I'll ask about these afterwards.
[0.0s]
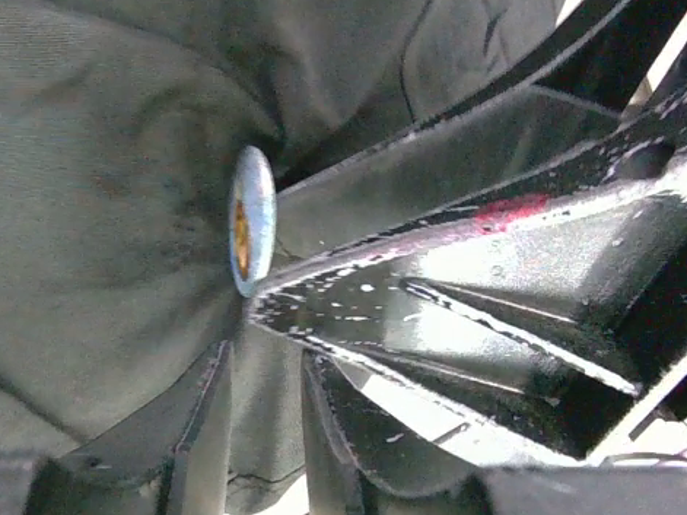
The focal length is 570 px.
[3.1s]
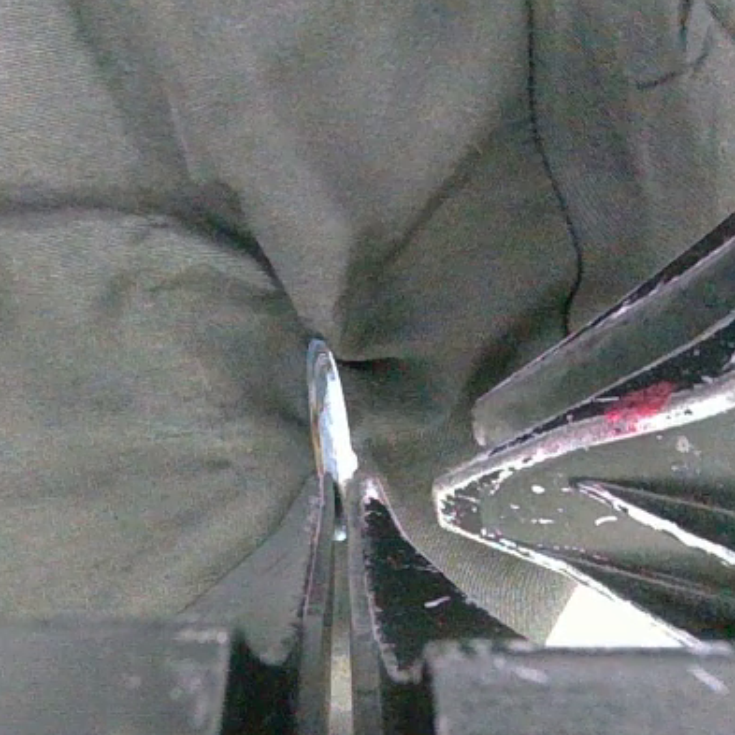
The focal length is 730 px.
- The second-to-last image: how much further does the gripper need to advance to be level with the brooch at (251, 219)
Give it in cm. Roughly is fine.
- about 4 cm
